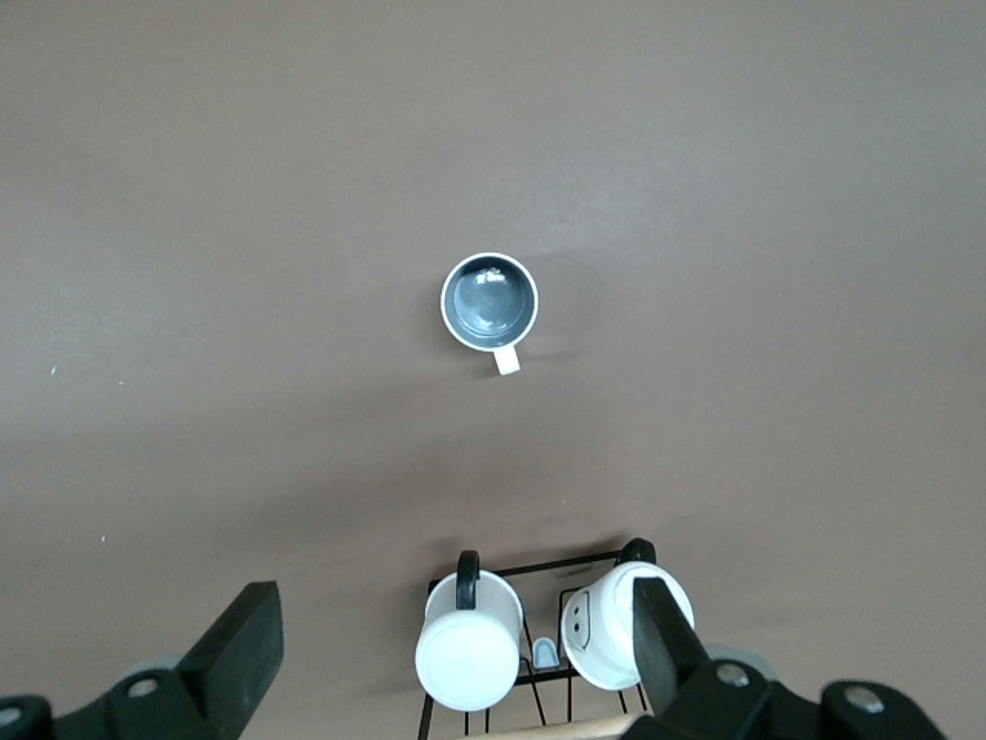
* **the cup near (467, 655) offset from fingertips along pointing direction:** 312 millimetres
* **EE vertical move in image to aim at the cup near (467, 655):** Down
